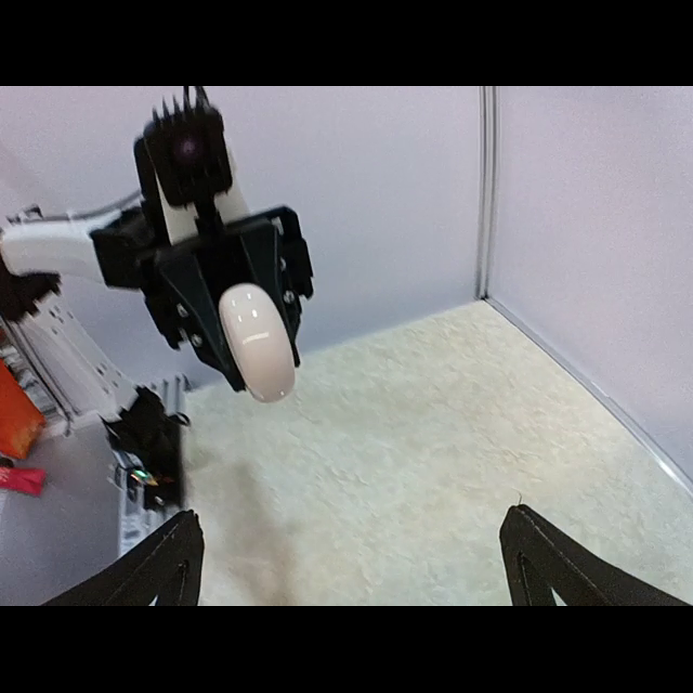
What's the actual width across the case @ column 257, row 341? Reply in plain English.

I'd say 21mm.

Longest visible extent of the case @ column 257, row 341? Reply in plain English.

46mm.

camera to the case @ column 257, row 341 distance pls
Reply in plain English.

Maybe 126mm.

